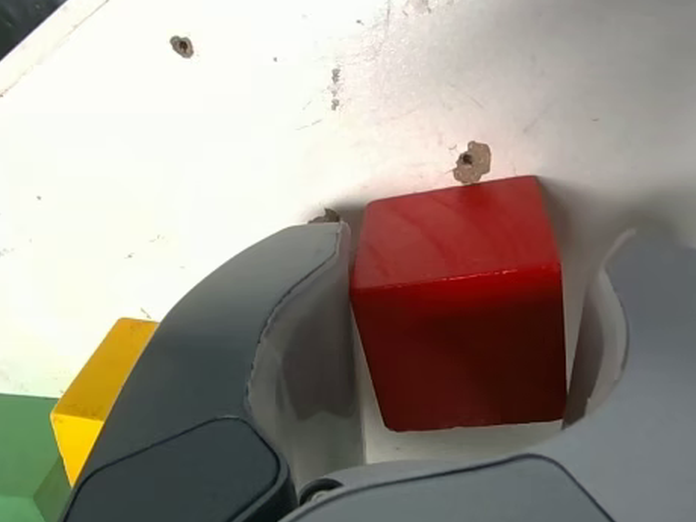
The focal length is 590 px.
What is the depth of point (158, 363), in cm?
8.7
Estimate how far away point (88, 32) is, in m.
0.132
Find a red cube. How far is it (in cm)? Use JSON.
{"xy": [457, 289], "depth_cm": 10.7}
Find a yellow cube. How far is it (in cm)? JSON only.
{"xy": [80, 412], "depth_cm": 14.6}
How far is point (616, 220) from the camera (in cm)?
14.0
